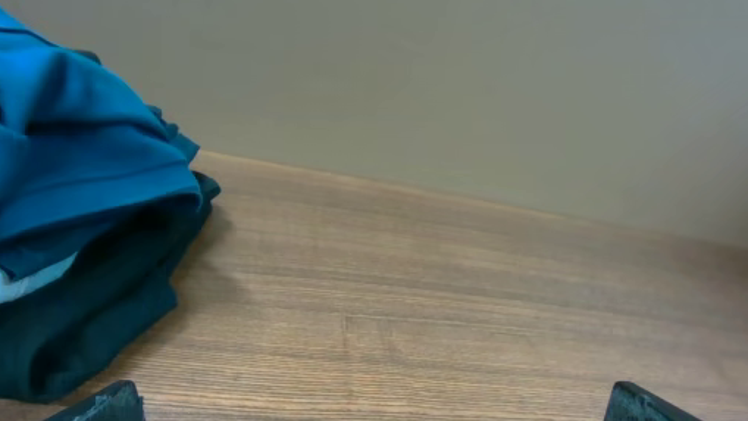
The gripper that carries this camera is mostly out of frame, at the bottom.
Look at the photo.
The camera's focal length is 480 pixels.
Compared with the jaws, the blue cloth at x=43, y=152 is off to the left.
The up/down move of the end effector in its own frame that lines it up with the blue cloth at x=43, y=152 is 0.3 cm up.
